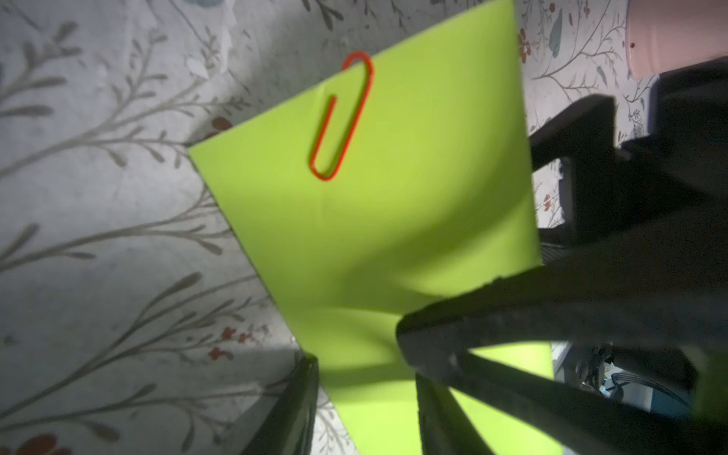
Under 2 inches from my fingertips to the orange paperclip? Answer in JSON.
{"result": false}
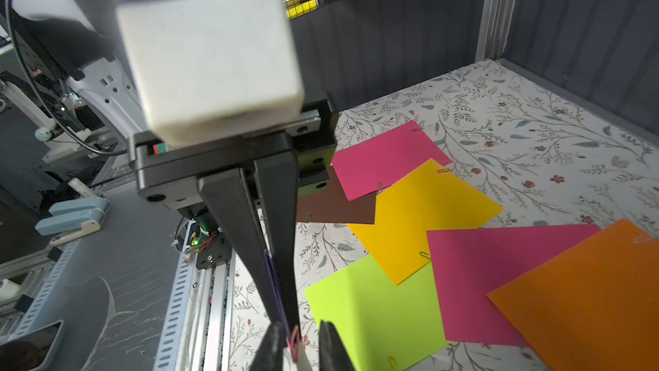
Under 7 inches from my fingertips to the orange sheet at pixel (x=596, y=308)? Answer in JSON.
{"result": false}
